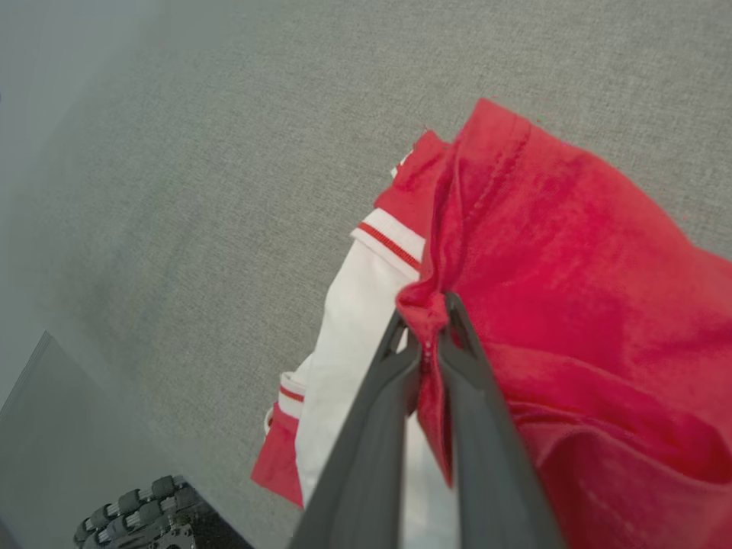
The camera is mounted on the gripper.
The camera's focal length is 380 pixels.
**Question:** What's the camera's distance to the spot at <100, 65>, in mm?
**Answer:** The depth is 421 mm.

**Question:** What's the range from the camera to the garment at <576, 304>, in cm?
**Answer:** Somewhere near 12.9 cm.

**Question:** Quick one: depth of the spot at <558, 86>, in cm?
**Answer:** It's about 17.7 cm away.

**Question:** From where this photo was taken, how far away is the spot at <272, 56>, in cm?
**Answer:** About 28.3 cm from the camera.

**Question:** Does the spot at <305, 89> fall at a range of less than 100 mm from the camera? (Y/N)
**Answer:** N.

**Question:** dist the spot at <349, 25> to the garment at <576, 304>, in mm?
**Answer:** Close to 244 mm.

